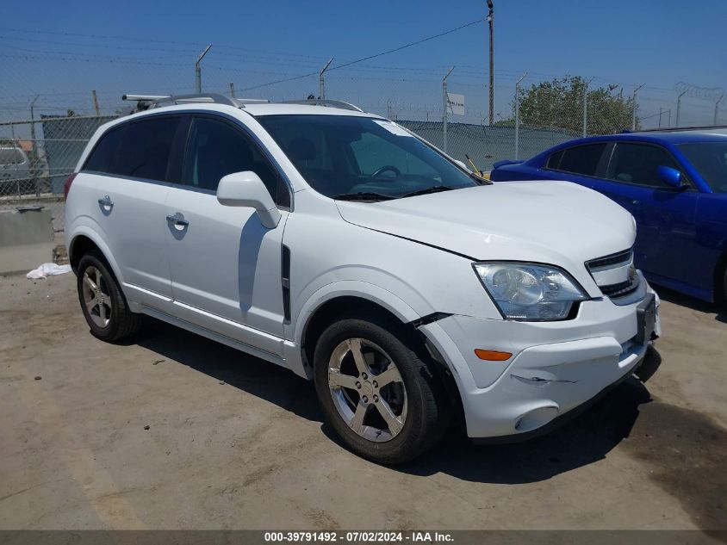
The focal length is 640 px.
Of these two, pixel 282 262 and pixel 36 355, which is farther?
pixel 36 355

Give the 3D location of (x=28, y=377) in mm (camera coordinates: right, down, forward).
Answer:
(-2370, 744, 4526)

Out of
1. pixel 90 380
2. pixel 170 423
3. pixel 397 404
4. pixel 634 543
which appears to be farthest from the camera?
pixel 90 380

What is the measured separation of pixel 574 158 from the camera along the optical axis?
6.80 meters

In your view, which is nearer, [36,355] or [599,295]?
[599,295]

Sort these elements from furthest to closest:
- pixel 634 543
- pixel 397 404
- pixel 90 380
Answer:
pixel 90 380, pixel 397 404, pixel 634 543

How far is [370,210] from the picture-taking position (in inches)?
123

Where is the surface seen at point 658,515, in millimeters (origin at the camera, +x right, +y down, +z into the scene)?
(1260, 1037, 2731)

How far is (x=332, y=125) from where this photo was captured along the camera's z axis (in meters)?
4.08

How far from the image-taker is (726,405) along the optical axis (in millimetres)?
3779

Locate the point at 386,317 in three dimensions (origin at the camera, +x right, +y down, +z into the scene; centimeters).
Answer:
(11, 21, 299)

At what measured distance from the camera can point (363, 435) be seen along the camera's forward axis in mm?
3205

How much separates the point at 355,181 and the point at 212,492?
1.80 meters

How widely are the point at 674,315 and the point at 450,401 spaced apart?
134 inches

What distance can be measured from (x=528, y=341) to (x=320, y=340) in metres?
1.08

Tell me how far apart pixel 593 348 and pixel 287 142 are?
79.1 inches

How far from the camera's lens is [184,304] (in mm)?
4093

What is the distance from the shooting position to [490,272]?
273 cm

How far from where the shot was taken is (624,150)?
6334 millimetres

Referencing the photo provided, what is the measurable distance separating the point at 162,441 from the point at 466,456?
165 cm

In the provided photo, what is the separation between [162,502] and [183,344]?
2.28 meters

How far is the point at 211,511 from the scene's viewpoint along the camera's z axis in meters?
2.85

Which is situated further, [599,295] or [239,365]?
[239,365]
